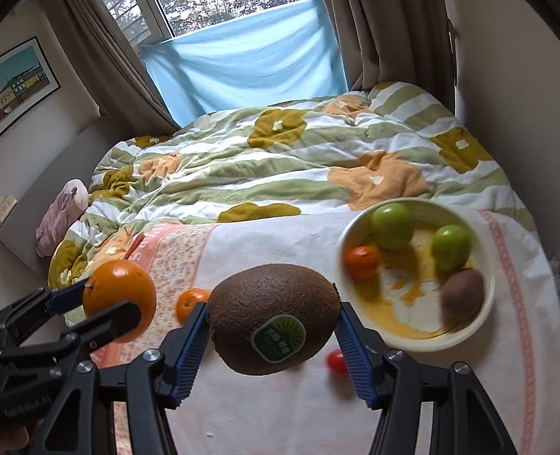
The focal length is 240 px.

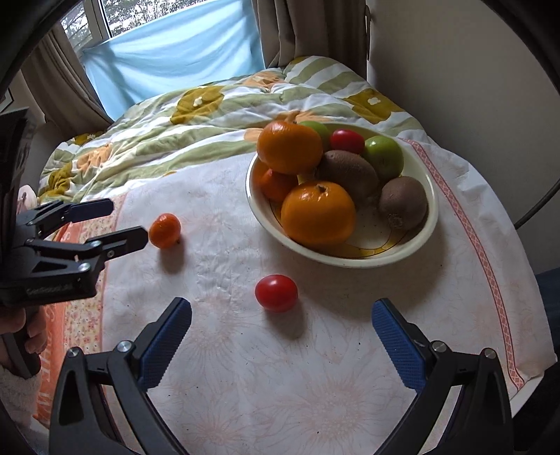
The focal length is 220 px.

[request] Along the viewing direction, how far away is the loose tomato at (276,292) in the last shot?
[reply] 15.4 cm.
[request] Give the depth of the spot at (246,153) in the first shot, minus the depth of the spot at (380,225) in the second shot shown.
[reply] 69.7 cm.
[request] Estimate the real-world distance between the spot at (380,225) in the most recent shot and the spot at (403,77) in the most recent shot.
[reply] 103.5 cm.
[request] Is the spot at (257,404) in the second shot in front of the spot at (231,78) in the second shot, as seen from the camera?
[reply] Yes.
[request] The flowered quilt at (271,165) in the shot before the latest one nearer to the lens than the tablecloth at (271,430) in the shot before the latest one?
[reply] No.
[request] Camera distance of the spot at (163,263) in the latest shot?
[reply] 20.5 cm.
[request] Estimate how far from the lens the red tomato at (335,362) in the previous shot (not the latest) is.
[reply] 19.7 cm.
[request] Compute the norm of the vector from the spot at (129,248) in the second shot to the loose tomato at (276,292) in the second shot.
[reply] 11.5 cm.
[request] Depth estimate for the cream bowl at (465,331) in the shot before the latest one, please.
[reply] 16.9 cm.
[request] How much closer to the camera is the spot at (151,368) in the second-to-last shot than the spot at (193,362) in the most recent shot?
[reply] 9.0 cm.
